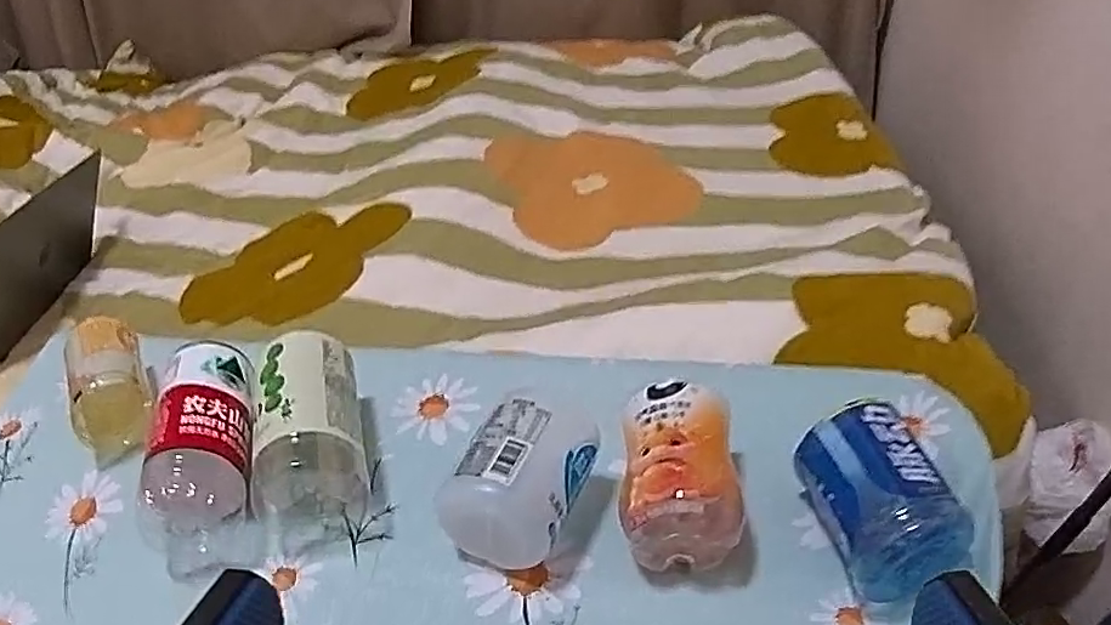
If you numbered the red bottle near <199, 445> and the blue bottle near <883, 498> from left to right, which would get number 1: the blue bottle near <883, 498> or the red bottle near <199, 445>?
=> the red bottle
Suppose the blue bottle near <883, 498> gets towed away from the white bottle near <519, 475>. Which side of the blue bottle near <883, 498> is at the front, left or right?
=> right
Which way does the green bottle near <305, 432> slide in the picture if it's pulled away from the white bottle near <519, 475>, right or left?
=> left
